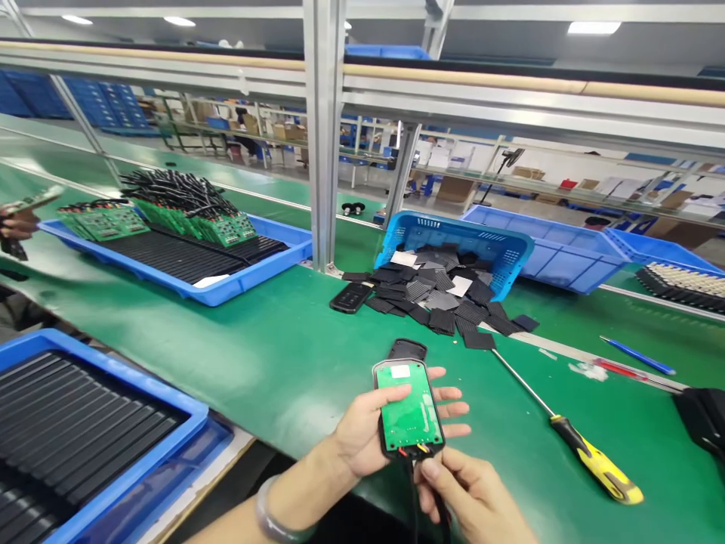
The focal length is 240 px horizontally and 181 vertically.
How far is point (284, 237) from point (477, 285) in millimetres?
596

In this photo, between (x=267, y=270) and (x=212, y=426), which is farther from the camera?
(x=267, y=270)

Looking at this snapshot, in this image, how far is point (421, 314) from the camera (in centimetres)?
52.3

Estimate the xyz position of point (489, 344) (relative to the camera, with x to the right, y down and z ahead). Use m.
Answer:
(0.262, 0.198, 0.473)

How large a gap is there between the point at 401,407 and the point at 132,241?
0.838 m

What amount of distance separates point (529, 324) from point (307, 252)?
0.612 m

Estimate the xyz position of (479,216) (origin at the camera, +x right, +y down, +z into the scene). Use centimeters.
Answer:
(48.5, -30.8, 96.2)

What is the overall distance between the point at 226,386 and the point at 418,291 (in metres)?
0.426

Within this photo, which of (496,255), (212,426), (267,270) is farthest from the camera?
(496,255)

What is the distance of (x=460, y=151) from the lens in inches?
126.64

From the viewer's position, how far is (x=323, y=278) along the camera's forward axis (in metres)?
0.632

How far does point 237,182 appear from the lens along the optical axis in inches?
199.58

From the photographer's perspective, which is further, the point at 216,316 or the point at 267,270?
the point at 267,270

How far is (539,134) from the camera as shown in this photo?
51.2 centimetres

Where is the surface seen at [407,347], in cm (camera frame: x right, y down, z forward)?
(8.5, 19.1, 44.8)

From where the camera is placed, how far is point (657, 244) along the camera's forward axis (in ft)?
3.924

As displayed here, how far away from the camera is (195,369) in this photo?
40.3 cm

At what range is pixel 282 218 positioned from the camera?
1061 millimetres

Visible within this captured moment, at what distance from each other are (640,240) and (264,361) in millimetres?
1915

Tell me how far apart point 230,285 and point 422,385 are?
43.6cm

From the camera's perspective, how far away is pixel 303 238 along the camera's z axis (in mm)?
739

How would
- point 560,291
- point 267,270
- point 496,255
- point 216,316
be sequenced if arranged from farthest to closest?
point 560,291 > point 496,255 > point 267,270 > point 216,316

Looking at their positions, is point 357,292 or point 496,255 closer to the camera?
point 357,292
